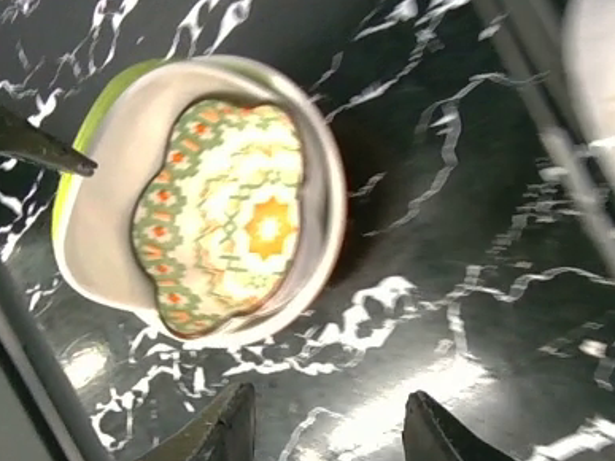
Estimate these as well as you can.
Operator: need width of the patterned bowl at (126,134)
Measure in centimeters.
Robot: 10.7 centimeters.
